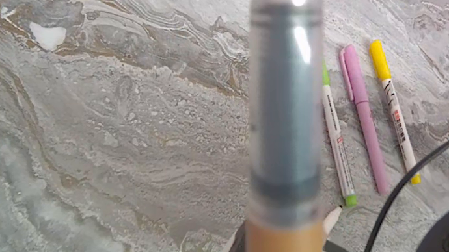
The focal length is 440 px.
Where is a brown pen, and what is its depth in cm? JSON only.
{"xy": [284, 91], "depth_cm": 6.0}
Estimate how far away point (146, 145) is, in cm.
29.2
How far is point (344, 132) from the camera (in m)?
0.40
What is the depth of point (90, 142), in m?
0.27
